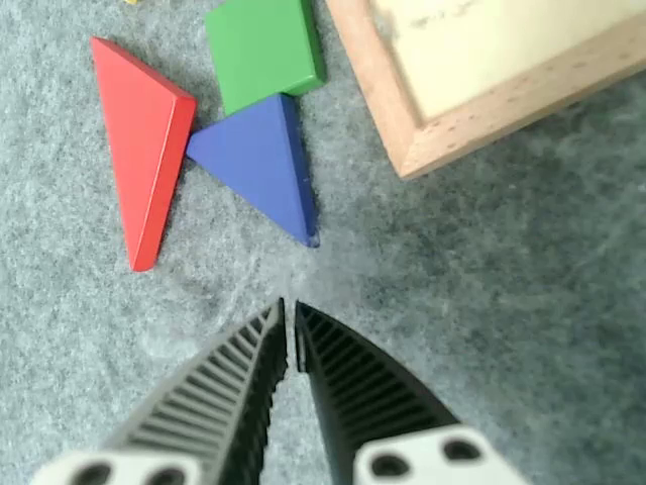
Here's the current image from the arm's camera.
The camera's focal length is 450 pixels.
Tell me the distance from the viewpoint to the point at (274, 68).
~142 millimetres
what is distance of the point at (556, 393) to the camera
~120 millimetres
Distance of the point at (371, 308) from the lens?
~140 millimetres
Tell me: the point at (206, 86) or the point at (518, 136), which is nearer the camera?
the point at (518, 136)
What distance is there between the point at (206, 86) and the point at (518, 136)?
~104 millimetres
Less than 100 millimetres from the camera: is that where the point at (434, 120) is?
nope
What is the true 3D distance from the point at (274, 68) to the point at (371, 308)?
~80 millimetres
